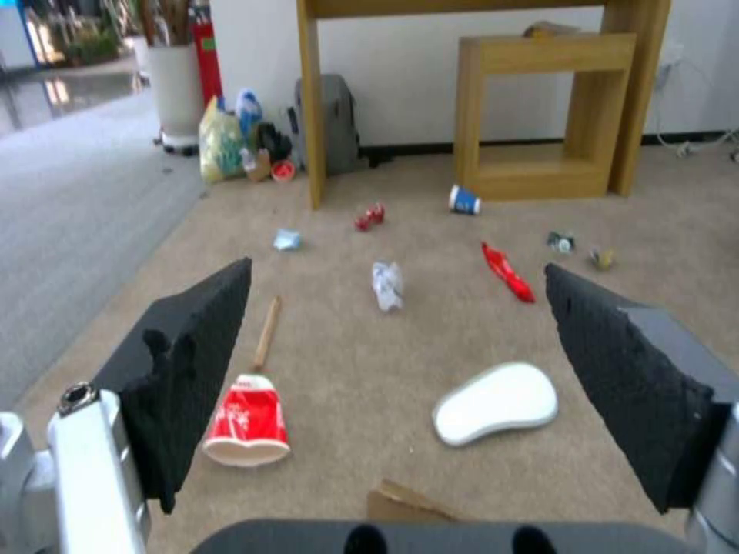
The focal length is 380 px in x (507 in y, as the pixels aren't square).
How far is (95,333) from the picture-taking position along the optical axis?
1008mm

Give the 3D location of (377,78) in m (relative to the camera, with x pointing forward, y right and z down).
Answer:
(1.991, 0.047, -0.806)

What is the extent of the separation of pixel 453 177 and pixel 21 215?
199.8cm

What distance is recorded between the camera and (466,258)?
1.224m

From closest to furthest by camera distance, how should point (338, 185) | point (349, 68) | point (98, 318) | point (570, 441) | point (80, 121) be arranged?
point (570, 441) → point (98, 318) → point (338, 185) → point (349, 68) → point (80, 121)

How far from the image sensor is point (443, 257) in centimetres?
123.1

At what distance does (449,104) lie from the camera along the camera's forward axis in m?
2.035

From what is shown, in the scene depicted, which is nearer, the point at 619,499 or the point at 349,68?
the point at 619,499

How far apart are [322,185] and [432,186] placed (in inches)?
19.66

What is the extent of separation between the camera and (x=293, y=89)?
1965 millimetres

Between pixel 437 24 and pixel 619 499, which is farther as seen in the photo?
pixel 437 24

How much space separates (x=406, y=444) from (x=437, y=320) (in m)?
0.333

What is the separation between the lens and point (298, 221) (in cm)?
149.3

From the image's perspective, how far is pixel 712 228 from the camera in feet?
4.278

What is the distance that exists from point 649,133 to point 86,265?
271.7 centimetres

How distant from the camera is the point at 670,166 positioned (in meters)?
1.797

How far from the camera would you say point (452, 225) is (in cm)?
140.8

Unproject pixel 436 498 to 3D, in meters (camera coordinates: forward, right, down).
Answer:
(0.631, 0.115, 0.276)

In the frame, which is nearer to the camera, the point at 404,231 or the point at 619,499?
the point at 619,499

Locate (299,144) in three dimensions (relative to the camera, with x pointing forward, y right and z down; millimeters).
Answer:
(1917, -355, -521)

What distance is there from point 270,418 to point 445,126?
1.713 meters

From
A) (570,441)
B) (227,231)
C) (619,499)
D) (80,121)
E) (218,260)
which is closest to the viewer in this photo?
(619,499)

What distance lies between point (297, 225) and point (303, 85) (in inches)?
15.68
